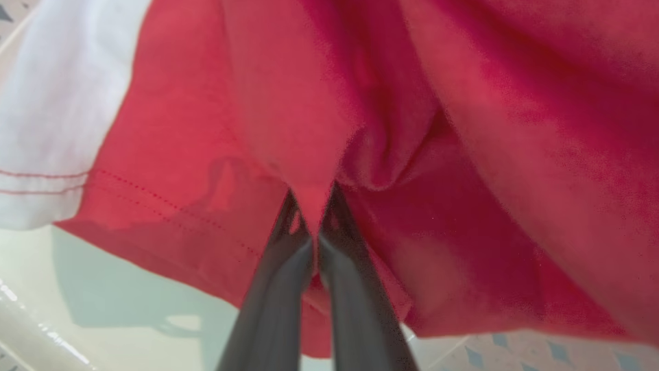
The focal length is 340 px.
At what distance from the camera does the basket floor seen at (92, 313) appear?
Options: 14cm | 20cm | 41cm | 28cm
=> 14cm
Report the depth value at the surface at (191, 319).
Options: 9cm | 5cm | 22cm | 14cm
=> 14cm
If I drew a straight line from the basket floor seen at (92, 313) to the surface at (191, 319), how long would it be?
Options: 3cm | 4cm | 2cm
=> 4cm
